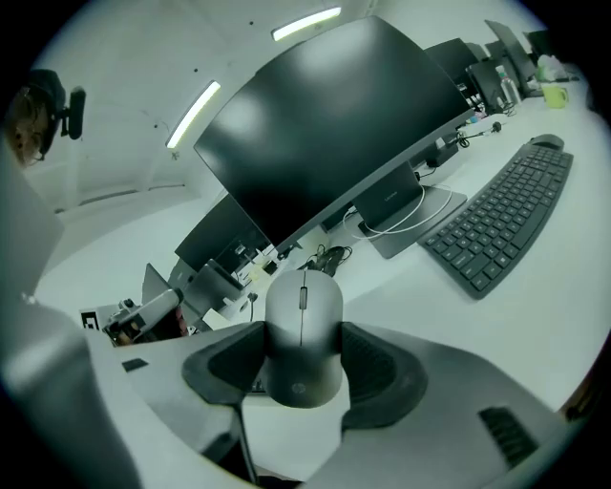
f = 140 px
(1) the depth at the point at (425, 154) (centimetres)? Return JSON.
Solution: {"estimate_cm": 34.2}
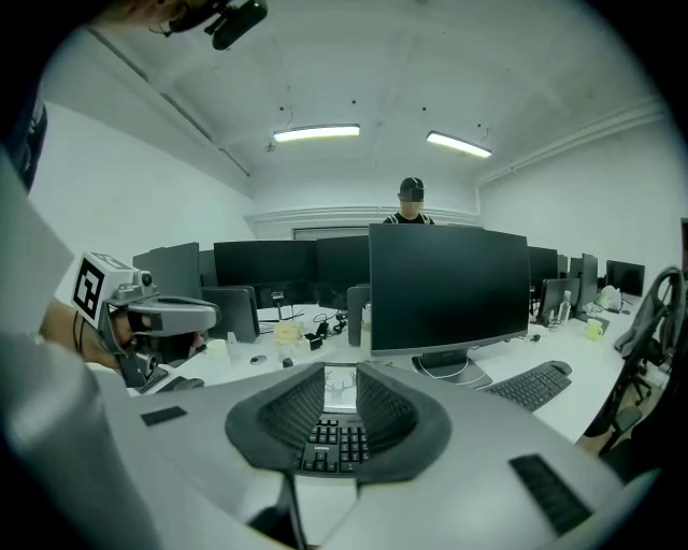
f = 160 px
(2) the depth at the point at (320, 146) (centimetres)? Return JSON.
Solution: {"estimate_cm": 242.6}
